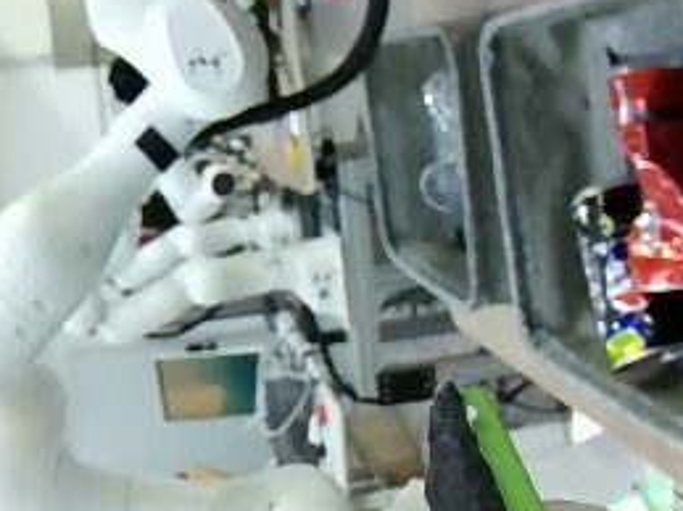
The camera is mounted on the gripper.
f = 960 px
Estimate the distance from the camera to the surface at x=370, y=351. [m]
2.35 metres
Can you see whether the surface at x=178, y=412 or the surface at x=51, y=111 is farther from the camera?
the surface at x=51, y=111
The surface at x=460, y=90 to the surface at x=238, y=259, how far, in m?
1.88 metres
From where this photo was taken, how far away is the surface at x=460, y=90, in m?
0.70 metres
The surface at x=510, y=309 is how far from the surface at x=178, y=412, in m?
2.43 metres
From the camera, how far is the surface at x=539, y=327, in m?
0.65 metres
